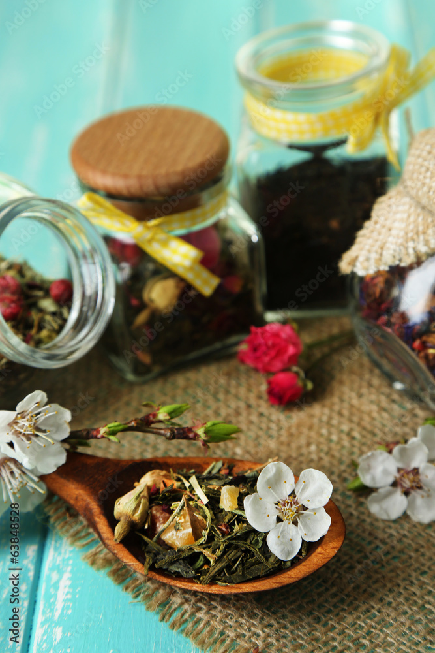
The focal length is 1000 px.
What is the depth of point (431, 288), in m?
0.345
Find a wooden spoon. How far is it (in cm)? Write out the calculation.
Position in the image: (122, 476)
Endpoints: (44, 476), (325, 562)
Size in pixels = √((325 − 44)² + (562 − 476)²) = 294 px
Physical size ≈ 9.7 cm
Depth = focal length × physical size / size in pixels = 1000 × 9.7 / 294 = 33.0 cm
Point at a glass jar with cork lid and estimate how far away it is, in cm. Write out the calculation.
Position in the image: (169, 237)
Endpoints: (141, 108), (194, 358)
Size in pixels = √((194 − 141)² + (358 − 108)²) = 256 px
Physical size ≈ 9.9 cm
Depth = focal length × physical size / size in pixels = 1000 × 9.9 / 256 = 38.7 cm
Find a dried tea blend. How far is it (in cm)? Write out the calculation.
Position in the image: (210, 527)
Endpoints: (149, 499), (286, 568)
Size in pixels = √((286 − 149)² + (568 − 499)²) = 153 px
Physical size ≈ 4.8 cm
Depth = focal length × physical size / size in pixels = 1000 × 4.8 / 153 = 31.4 cm
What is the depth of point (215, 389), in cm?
40.2
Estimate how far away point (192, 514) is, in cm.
31.4
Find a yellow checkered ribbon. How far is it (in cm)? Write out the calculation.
Position in the image: (160, 236)
Endpoints: (79, 199), (219, 279)
Size in pixels = √((219 − 79)² + (279 − 199)²) = 161 px
Physical size ≈ 6.1 cm
Depth = focal length × physical size / size in pixels = 1000 × 6.1 / 161 = 37.9 cm
